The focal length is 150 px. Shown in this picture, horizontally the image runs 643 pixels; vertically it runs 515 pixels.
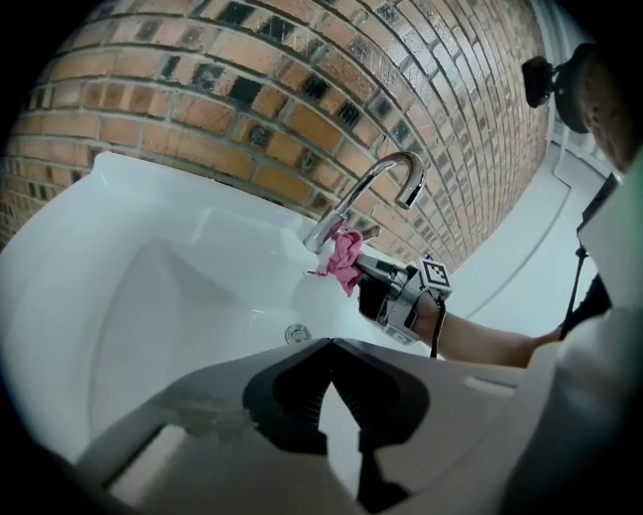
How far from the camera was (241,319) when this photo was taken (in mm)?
244

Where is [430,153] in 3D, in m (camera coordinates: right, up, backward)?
(0.283, 0.285, -0.304)

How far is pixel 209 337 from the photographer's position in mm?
200

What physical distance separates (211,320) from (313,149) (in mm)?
356

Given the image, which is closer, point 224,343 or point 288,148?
point 224,343

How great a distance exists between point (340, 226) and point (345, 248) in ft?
0.182

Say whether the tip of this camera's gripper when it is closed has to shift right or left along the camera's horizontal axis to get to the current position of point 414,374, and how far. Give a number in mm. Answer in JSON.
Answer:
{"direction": "right", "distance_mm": 31}

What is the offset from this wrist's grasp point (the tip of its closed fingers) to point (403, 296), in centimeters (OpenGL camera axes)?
(12.3, -0.6, -12.0)

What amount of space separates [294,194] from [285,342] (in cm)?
32.1

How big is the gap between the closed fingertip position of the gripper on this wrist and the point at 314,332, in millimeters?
272

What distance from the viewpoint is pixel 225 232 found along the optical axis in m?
0.237

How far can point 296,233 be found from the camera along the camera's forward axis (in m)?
0.338

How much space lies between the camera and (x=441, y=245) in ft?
2.169

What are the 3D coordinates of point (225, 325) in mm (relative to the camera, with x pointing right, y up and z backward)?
(-170, -113, -224)

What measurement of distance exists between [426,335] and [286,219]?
348 millimetres

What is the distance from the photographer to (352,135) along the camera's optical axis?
24.8cm

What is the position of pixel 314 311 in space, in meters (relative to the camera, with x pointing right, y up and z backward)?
(-0.021, -0.119, -0.343)

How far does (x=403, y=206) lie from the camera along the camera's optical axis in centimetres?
16.2

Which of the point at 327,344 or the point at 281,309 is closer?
the point at 327,344

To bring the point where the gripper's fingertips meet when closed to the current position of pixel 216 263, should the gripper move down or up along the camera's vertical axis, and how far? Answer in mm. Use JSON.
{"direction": "up", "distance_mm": 49}

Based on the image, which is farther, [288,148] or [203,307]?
[288,148]

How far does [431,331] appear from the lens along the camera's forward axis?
20.5cm

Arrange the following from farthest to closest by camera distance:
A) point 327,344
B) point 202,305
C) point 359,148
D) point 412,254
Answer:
point 412,254
point 359,148
point 202,305
point 327,344

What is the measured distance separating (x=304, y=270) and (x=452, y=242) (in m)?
0.841

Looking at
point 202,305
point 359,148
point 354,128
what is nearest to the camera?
point 202,305

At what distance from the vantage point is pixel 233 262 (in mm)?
235

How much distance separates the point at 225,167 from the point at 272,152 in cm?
9.2
